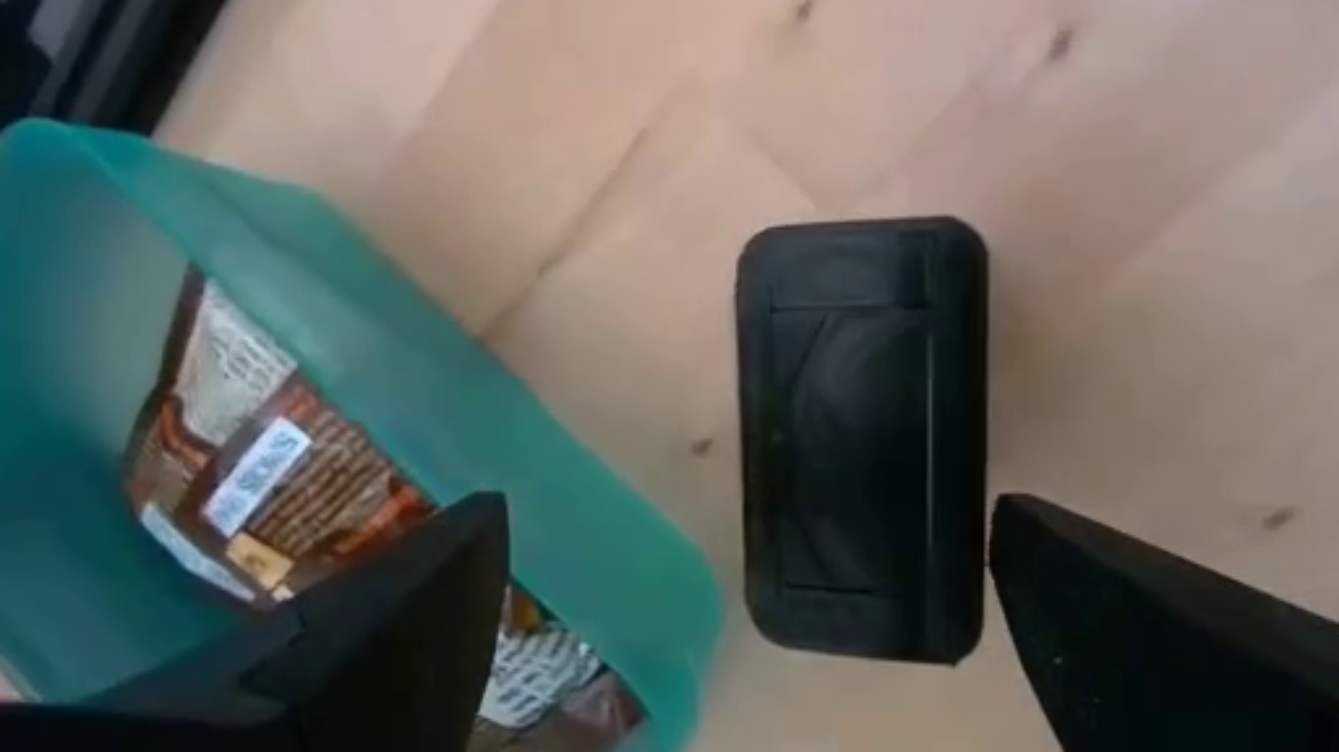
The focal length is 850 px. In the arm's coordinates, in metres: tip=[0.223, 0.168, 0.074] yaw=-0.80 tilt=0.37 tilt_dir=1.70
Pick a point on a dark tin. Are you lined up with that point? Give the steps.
Dark tin: pixel (857, 437)
Where the gripper would land: (749, 542)
Error right in the picture ≈ 0.013 m
Error up in the picture ≈ 0.015 m
Picture right, in the arm's axes = (cos(yaw), sin(yaw)) = (cos(-0.80), sin(-0.80)) = (0.697, -0.717)
Picture up, in the arm's axes = (-sin(yaw), cos(yaw)) = (0.717, 0.697)
Move = error right × picture right + error up × picture up = 0.013 × (0.697, -0.717) + 0.015 × (0.717, 0.697) = (0.020, 0.001) m
New position = tip + move = (0.223, 0.168) + (0.020, 0.001) = (0.243, 0.169) m
Length of the move = √(0.020² + 0.001²) = 0.02002 m
Lined up (within 0.02 m)? 0.02002 ≥ 0.02, so no
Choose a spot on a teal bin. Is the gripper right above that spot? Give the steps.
Teal bin: pixel (63, 259)
Where the gripper would land: (749, 542)
Error right in the picture ≈ -0.164 m
Error up in the picture ≈ 0.039 m
Picture right, in the arm's axes = (cos(yaw), sin(yaw)) = (cos(-0.80), sin(-0.80)) = (0.697, -0.717)
Picture up, in the arm's axes = (-sin(yaw), cos(yaw)) = (0.717, 0.697)
Move = error right × picture right + error up × picture up = -0.164 × (0.697, -0.717) + 0.039 × (0.717, 0.697) = (-0.086, 0.145) m
New position = tip + move = (0.223, 0.168) + (-0.086, 0.145) = (0.137, 0.313) m
Length of the move = √((-0.086)² + 0.145²) = 0.169 m
Lined up (within 0.02 m)? 0.169 ≥ 0.02, so no
